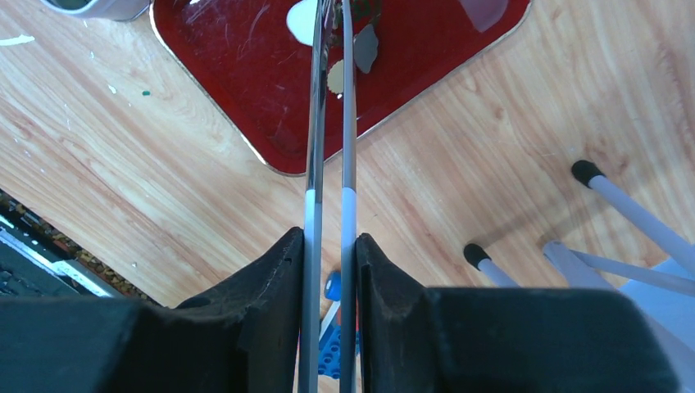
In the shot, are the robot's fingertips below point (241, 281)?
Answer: no
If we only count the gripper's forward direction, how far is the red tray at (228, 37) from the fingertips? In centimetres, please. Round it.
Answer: 18 cm
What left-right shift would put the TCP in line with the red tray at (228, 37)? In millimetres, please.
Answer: 81 mm to the left
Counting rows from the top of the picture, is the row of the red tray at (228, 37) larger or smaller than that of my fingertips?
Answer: smaller
